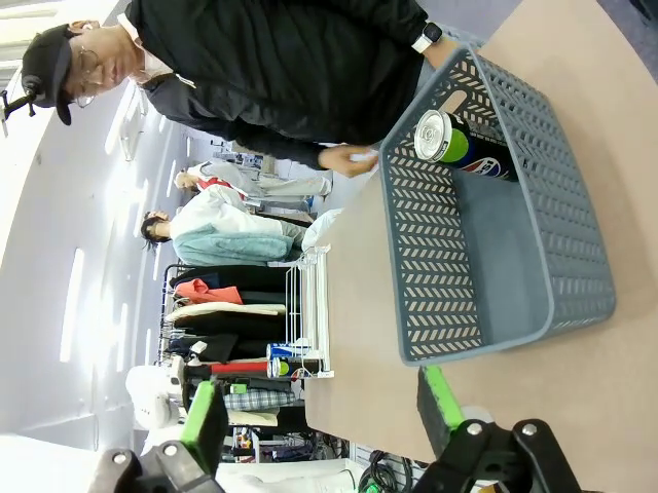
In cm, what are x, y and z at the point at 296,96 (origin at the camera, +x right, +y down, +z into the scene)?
(-5.5, -33.5, 72.4)

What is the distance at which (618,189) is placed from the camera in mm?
310

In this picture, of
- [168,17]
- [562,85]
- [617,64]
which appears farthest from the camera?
[168,17]

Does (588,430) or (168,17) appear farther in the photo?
(168,17)

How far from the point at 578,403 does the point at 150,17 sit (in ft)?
3.14

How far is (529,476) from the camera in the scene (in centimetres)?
8.1

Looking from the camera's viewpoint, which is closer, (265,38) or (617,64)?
(617,64)

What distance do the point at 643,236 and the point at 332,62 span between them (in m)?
0.64

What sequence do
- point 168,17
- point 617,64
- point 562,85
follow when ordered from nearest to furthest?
1. point 617,64
2. point 562,85
3. point 168,17

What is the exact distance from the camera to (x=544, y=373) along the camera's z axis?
414 millimetres

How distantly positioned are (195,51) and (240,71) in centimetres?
10.3

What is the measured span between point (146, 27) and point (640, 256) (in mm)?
892

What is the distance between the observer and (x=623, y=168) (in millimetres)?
300

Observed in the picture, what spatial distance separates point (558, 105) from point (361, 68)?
16.80 inches

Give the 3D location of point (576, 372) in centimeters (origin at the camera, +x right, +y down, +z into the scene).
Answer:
(29.5, 13.3, 35.5)

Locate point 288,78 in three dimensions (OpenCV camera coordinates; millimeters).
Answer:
(-71, -366, 703)

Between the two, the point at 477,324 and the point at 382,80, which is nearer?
the point at 477,324

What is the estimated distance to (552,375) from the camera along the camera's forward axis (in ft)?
1.30

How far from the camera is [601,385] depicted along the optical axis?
0.31 meters

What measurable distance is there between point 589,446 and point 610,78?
417 millimetres

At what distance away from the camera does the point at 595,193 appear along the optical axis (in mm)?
347

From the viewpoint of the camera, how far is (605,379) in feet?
1.00

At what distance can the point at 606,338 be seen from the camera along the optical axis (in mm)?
316
